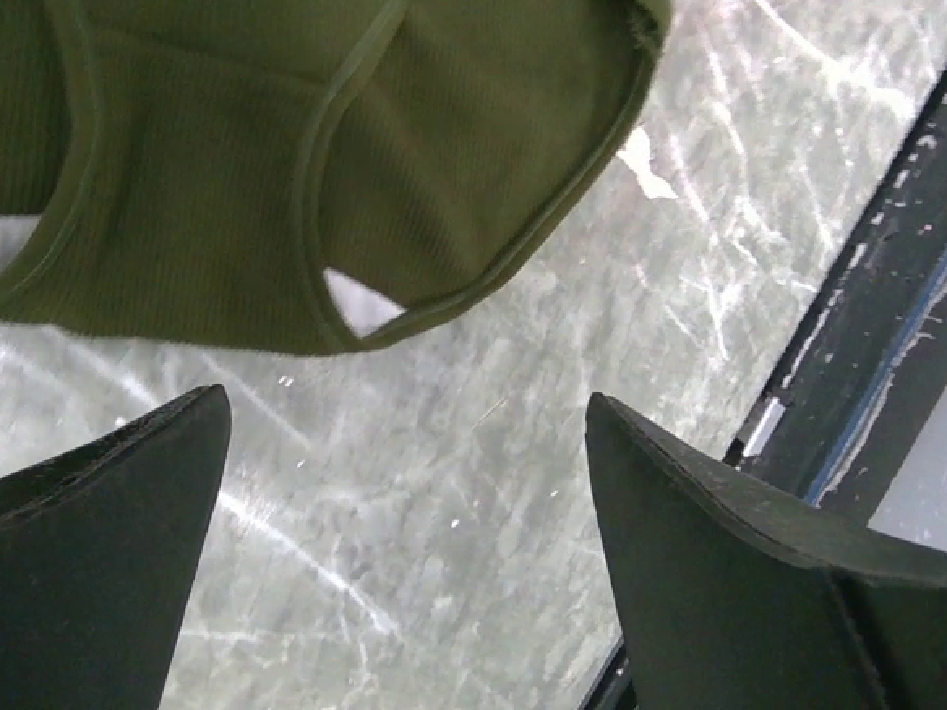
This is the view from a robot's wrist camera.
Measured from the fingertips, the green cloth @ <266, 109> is 0.095 metres away.
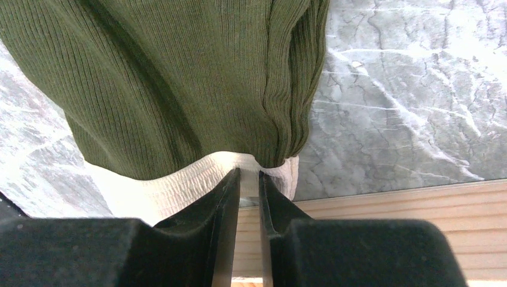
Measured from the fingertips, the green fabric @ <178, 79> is 0.065 metres away.
